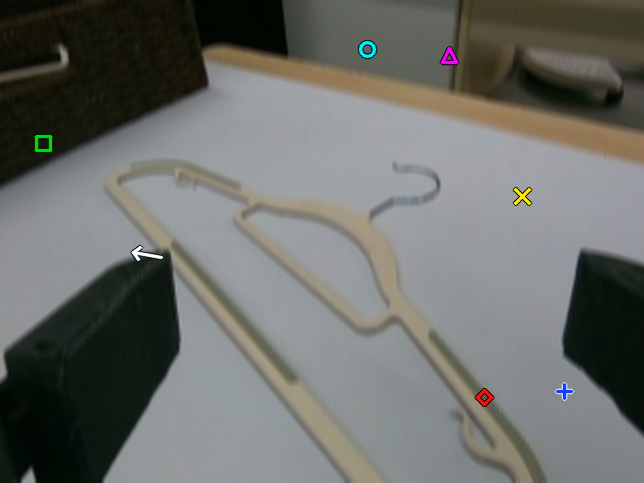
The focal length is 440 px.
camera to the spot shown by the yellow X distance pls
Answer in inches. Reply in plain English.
Looks like 13.0 inches.
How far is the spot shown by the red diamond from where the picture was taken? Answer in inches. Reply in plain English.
Close to 8.4 inches.
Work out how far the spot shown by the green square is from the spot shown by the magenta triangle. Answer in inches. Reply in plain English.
My estimate is 52.6 inches.
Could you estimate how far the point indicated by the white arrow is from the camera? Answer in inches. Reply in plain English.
Close to 12.7 inches.
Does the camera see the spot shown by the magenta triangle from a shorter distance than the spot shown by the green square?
nope
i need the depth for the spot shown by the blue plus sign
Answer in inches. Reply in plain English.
Close to 8.4 inches.
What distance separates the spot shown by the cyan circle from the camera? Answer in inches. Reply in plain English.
63.0 inches, roughly.
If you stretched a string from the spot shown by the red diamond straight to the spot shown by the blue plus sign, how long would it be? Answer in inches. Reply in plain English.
1.6 inches or so.
